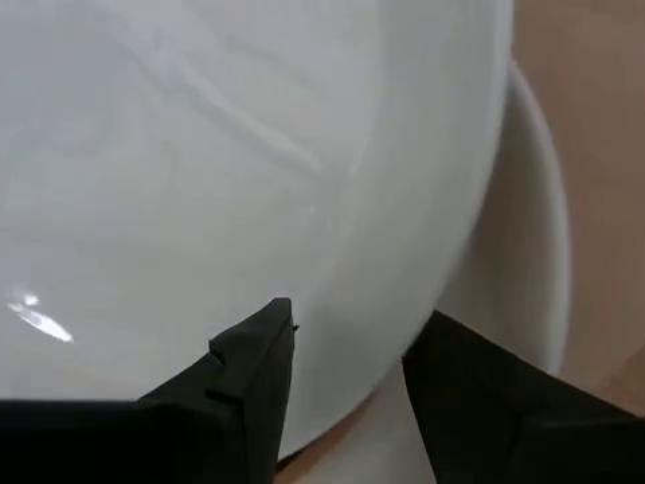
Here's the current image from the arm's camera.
Question: Estimate how far from the lens the spot at pixel <574, 326> is. (in centimetres) Number only.
Answer: 12.8

Question: Depth reading at the spot at pixel <569, 343> (centimetres)? Number only.
Answer: 12.8

Question: Estimate the camera's range to the spot at pixel <253, 417>. (in centimetres) Number only.
Answer: 6.7

Question: is the camera less than 15 cm away from the spot at pixel <487, 402>
Return a boolean.
Answer: true

